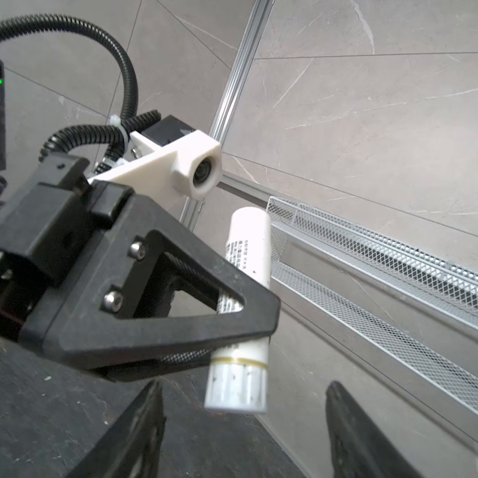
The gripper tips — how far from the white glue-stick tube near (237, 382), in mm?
8 millimetres
